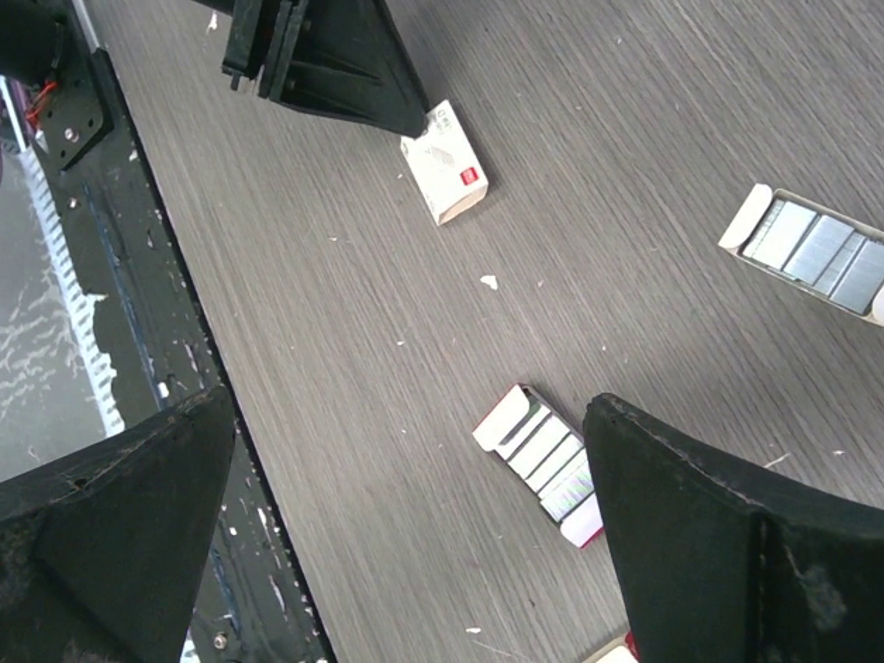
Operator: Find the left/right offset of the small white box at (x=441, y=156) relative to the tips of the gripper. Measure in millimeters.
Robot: Right 15 millimeters.
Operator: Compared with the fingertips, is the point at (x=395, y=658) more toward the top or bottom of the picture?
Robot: Bottom.
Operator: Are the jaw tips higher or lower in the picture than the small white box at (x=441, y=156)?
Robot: Lower.
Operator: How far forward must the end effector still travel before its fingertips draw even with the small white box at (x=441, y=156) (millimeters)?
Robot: 192 millimeters.
